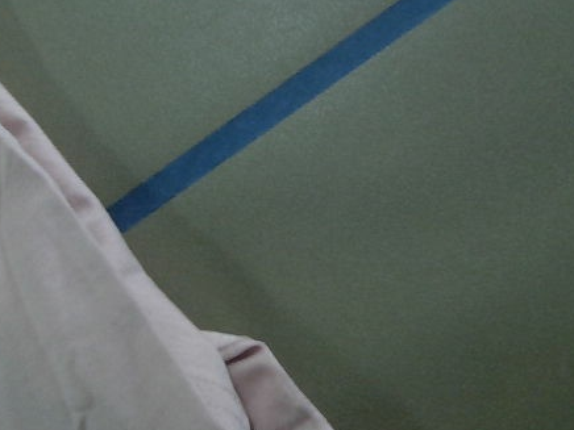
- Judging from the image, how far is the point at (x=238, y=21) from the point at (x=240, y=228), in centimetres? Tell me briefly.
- The 3D distance between the point at (x=238, y=21) and the point at (x=240, y=228) comes to 6.7cm.
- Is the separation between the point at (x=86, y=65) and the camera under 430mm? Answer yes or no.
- Yes
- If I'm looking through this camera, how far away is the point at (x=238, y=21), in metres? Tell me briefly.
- The range from the camera to the point at (x=238, y=21) is 0.193m.
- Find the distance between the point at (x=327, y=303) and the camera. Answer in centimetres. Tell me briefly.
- In this image, the depth of the point at (x=327, y=303) is roughly 16.9cm.
